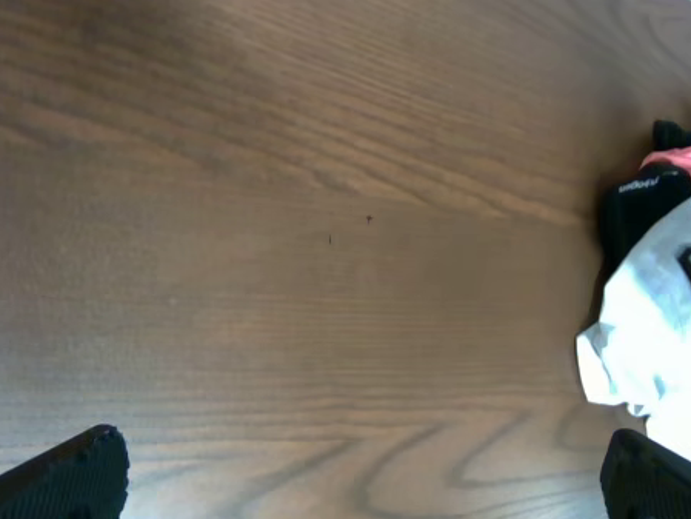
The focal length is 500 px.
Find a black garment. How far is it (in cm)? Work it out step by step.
Position in the image: (639, 200)
Opposite edges: (600, 240), (677, 167)
Size in the image = sqrt((677 - 600)**2 + (240 - 167)**2) = 106 px
Real size ~ 11.1 cm
Depth = focal length * real size / size in the image = 500 * 11.1 / 106 = 52.4 cm
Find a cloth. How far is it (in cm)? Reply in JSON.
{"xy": [670, 361], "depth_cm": 53.5}
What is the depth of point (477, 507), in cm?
43.1
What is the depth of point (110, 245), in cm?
28.1
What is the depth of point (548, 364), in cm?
48.9
